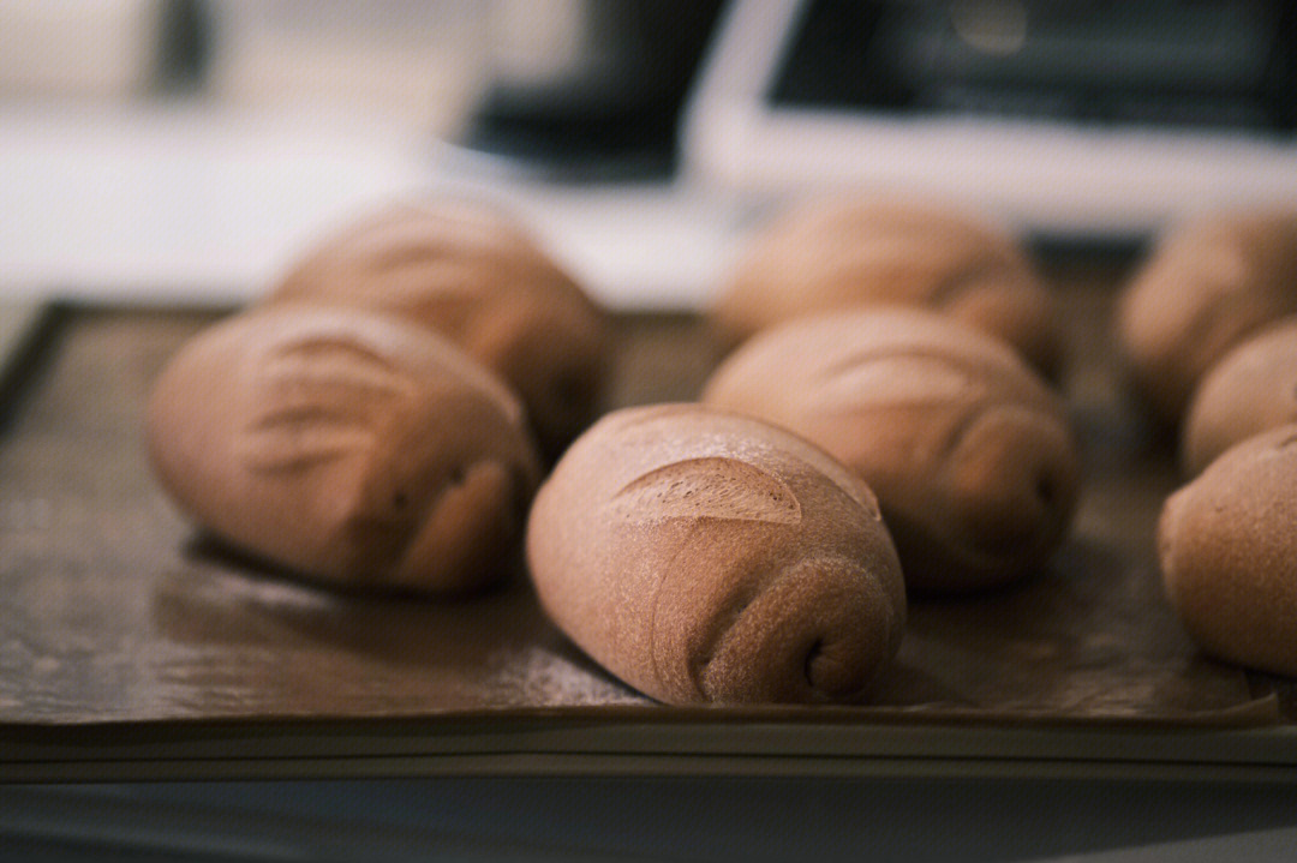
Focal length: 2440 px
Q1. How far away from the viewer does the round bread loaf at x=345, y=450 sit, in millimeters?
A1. approximately 613 mm

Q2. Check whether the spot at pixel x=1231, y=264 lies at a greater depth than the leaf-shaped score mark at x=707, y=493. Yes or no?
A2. yes

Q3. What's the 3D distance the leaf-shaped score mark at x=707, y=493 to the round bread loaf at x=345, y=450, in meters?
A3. approximately 0.110 m

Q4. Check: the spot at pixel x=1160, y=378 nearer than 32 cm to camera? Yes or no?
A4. no

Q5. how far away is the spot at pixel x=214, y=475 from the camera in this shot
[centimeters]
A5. approximately 62.9 cm

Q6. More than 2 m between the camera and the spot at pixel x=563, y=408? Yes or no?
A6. no

